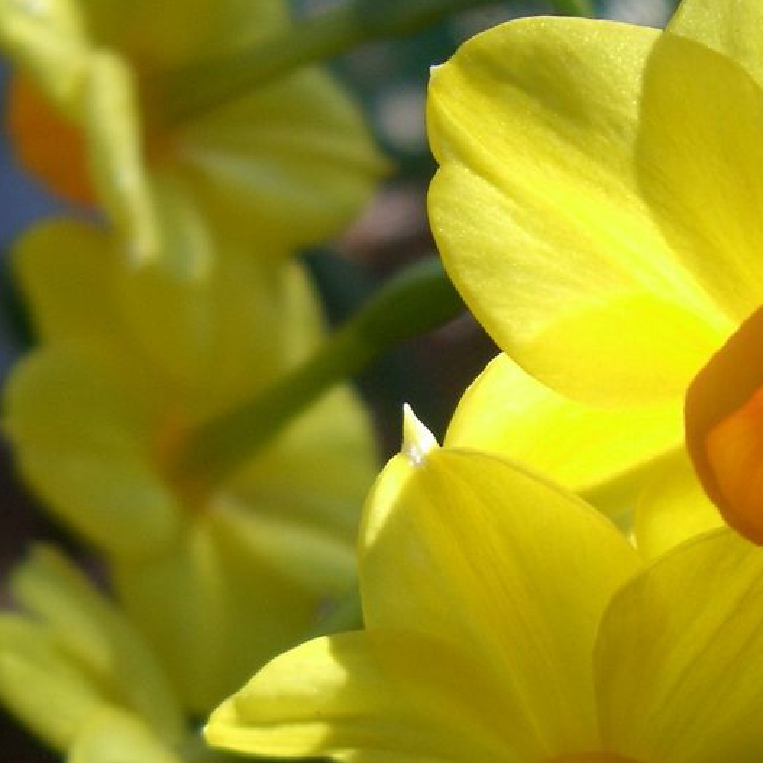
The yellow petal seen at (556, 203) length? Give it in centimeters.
1.7
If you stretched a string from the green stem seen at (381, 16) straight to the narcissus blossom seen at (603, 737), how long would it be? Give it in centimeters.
5.6
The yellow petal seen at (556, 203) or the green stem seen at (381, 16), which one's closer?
yellow petal
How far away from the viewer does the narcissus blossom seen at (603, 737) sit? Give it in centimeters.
11.6
